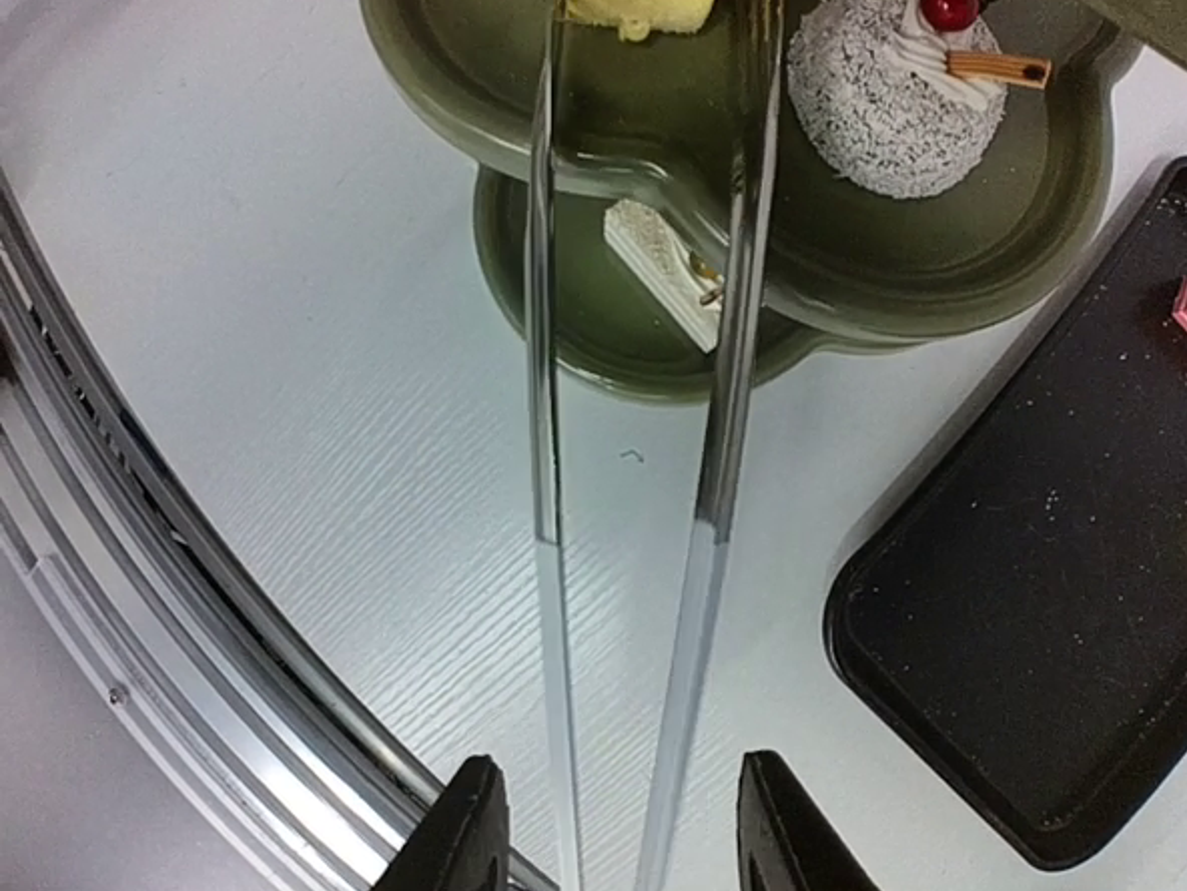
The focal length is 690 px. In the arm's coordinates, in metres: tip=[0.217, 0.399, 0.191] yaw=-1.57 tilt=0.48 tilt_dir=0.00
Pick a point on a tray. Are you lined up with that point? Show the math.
Tray: at (1043, 617)
Where the gripper would land: (624, 570)
Offset right in the picture ~ 0.204 m
Offset up in the picture ~ -0.036 m
Picture right, in the arm's axes = (cos(yaw), sin(yaw)) = (cos(-1.57), sin(-1.57)) = (0.001, -1.000)
Picture up, in the arm's axes = (-sin(yaw), cos(yaw)) = (1.000, 0.001)
Move = offset right * picture right + offset up * picture up = 0.204 * (0.001, -1.000) + (-0.036) * (1.000, 0.001) = (-0.036, -0.204) m
Target = tip + move = (0.217, 0.399) + (-0.036, -0.204) = (0.181, 0.195) m
Length of the move = sqrt((-0.036)**2 + (-0.204)**2) = 0.207 m
Lined up (within 0.02 m)? 0.207 >= 0.02, so no
